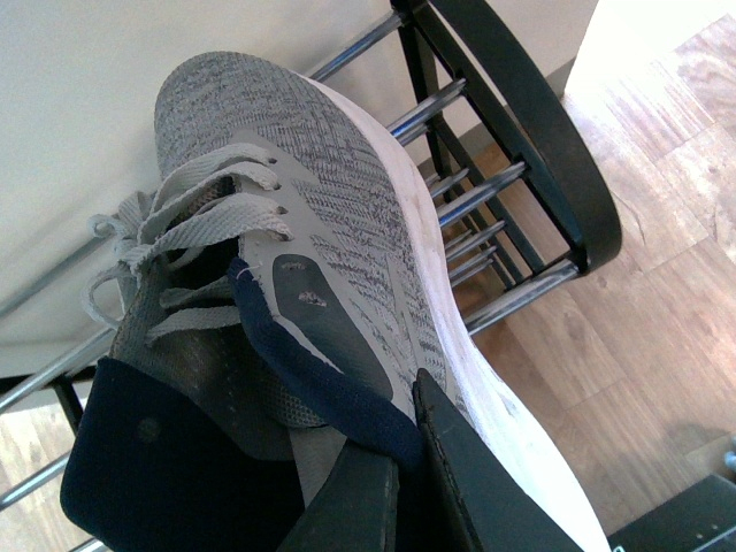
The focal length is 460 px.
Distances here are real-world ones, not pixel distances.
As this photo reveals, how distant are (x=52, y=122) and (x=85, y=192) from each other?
0.224 ft

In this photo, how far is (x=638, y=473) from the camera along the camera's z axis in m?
0.680

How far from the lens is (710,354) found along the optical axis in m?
0.677

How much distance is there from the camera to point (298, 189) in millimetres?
130

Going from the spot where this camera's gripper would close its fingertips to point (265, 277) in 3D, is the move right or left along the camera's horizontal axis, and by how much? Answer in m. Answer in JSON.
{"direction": "left", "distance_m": 0.028}

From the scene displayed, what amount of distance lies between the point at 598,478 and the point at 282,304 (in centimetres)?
76.7

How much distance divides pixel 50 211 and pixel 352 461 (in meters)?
0.337

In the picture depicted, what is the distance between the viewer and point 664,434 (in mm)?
679

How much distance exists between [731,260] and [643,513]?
0.401 m

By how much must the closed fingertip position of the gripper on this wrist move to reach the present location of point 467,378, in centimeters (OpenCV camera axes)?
(1.9, 0.4, 2.2)

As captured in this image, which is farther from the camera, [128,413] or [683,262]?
[683,262]

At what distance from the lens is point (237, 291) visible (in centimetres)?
8.9

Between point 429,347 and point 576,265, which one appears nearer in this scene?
point 429,347

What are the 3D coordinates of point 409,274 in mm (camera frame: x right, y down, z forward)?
(12, -2, 128)

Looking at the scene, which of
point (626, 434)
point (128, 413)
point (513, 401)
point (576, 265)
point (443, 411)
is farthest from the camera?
point (626, 434)

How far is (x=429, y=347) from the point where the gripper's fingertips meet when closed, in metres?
0.017

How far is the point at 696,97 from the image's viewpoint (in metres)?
0.710

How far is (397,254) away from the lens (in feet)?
0.425

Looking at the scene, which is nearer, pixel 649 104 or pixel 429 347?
pixel 429 347

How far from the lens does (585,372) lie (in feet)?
2.333

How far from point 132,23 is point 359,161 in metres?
0.178

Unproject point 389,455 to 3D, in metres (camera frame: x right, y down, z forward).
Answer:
(0.003, 0.026, 0.069)

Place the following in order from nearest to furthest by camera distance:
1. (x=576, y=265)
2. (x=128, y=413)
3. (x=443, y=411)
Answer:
1. (x=443, y=411)
2. (x=128, y=413)
3. (x=576, y=265)

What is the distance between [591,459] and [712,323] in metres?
0.273

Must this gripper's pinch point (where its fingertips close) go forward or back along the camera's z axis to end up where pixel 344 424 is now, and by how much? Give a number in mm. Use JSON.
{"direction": "back", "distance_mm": 28}

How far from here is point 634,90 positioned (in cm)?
72.9

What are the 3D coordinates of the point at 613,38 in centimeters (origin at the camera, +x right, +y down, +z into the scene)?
(40.1, -39.7, 74.1)
